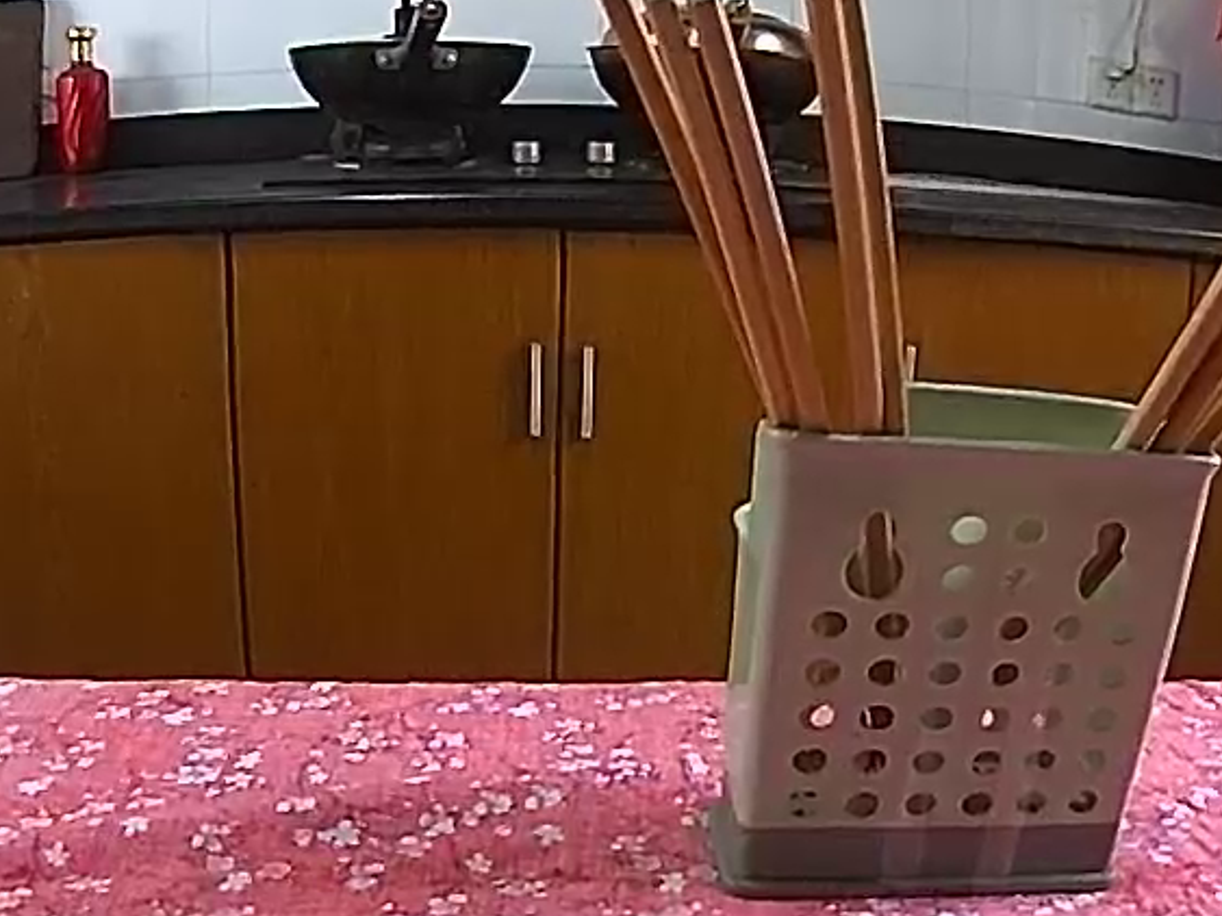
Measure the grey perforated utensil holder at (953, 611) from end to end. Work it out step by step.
True size ≈ 15.0 cm
Edge pixels: (933, 892), (988, 389)
Apparent size = √((988 − 933)² + (892 − 389)²) = 506 px
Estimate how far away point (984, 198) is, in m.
1.544
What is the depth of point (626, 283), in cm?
142.3
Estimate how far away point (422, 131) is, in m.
1.570
